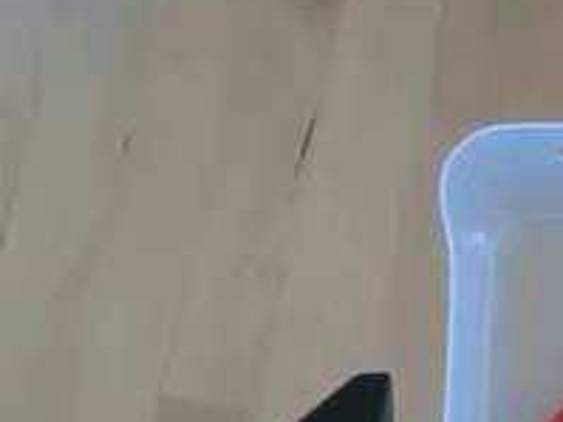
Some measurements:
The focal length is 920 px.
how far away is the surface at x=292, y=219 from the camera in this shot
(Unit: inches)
About 16.5 inches.
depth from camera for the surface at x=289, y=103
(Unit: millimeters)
About 437 millimeters.
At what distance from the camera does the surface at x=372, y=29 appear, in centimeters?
About 43.4 centimeters.
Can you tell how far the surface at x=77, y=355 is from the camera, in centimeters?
About 43.7 centimeters.
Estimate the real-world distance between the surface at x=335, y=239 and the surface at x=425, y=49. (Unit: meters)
About 0.097 meters.
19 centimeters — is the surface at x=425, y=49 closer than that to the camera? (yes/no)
No.
